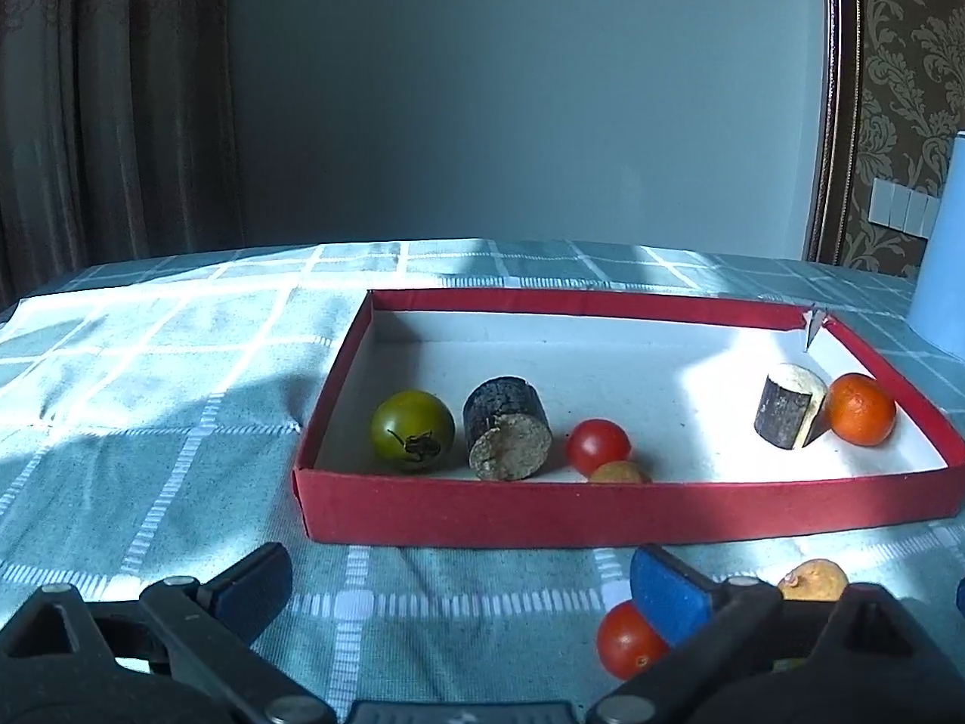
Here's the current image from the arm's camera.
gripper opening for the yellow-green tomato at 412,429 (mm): 34
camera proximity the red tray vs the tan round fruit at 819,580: tan round fruit
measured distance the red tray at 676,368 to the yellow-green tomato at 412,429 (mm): 185
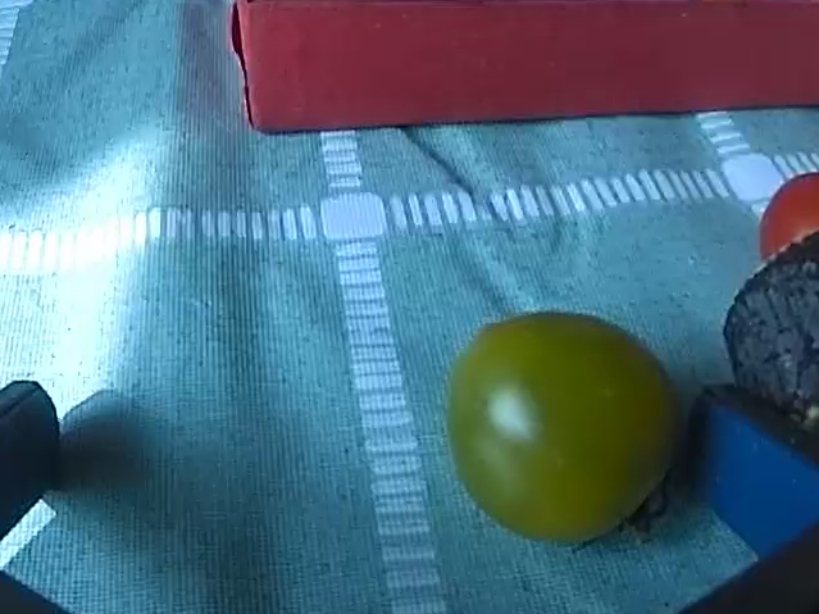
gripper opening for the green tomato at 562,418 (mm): 33
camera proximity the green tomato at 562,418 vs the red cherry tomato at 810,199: green tomato
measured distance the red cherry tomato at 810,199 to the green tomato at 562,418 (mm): 77
